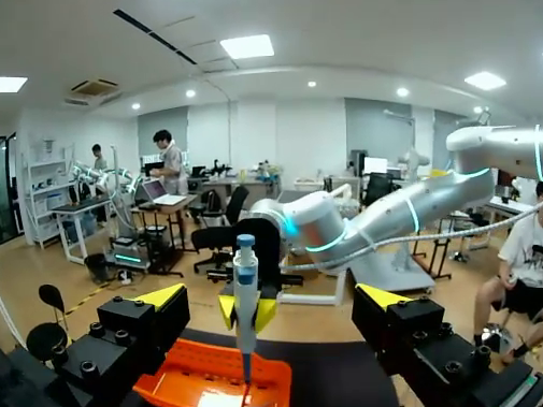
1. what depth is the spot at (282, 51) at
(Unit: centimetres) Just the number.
259.5
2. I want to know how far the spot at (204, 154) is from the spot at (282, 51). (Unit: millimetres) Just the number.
3208
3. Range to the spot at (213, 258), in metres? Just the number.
2.391
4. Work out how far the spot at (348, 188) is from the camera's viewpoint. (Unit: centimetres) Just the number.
202.6
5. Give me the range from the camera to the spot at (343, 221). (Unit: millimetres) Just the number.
478
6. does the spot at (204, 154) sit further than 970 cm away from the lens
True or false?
false
